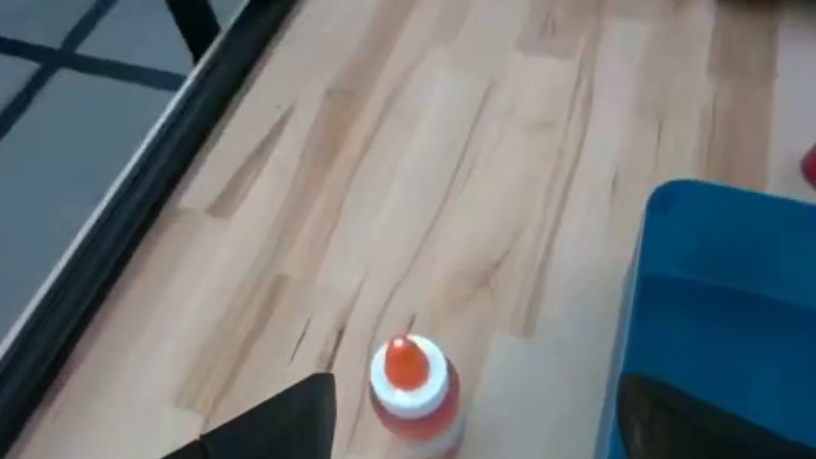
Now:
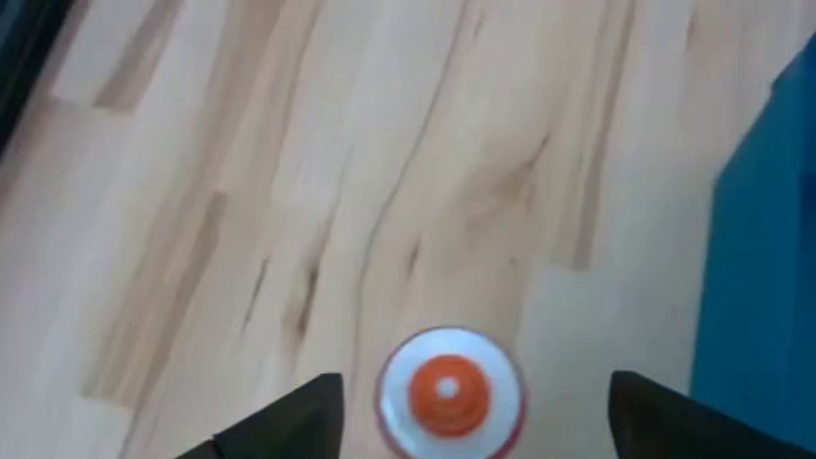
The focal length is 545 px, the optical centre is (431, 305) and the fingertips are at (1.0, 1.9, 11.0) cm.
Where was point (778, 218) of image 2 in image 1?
[631, 300]
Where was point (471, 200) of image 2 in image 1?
[454, 287]
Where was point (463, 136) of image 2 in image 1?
[452, 245]
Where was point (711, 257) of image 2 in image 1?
[618, 333]
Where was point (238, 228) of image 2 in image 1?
[292, 299]
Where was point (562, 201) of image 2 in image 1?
[517, 292]
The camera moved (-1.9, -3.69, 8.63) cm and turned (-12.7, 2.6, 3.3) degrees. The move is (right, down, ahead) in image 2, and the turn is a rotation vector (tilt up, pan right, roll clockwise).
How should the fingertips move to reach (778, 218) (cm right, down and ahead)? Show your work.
Match in image 1: (631, 300)
Lens distortion: small
With the camera's turn undone = (631, 300) rotated by (12.7, -2.6, -3.3) degrees = (605, 167)
Parallax in x = 605 − 778 = -173 px
Pixels from centre = 605 − 431 = 174 px
Depth = (focal length × move right − pixels from centre × move ahead) / parallax = (545 × (-1.9) − 174 × 8.63) / (-173) = (-1035.5 − 1501.62) / (-173) = -2537.12 / (-173) = 14.7 cm
Right of the camera ≈ 9.5 cm
Down from the camera ≈ -2.4 cm
Offset = (right, down, depth) − fingertips = (9.5, -2.4, 14.7) − (1.0, 1.9, 11.0) = (8.5, -4.3, 3.7) cm
Between the fingers? no
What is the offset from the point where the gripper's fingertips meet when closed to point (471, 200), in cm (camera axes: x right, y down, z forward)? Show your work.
Match in image 1: (454, 287)
Lens distortion: small
With the camera's turn undone = (454, 287) rotated by (12.7, -2.6, -3.3) degrees = (425, 163)
Parallax in x = 425 − 471 = -46 px
Pixels from centre = 425 − 431 = -6 px
Depth = (focal length × move right − pixels from centre × move ahead) / parallax = (545 × (-1.9) − (-6) × 8.63) / (-46) = (-1035.5 − (-51.78)) / (-46) = -983.72 / (-46) = 21.4 cm
Right of the camera = (x − centre x) × depth / focal length = (471 − 431) × 21.4 / 545 = 1.6 cm
Down from the camera = (y − centre y) × depth / focal length = (200 − 305) × 21.4 / 545 = -4.1 cm
Offset = (right, down, depth) − fingertips = (1.6, -4.1, 21.4) − (1.0, 1.9, 11.0) = (0.6, -6.0, 10.4) cm
Between the fingers? no
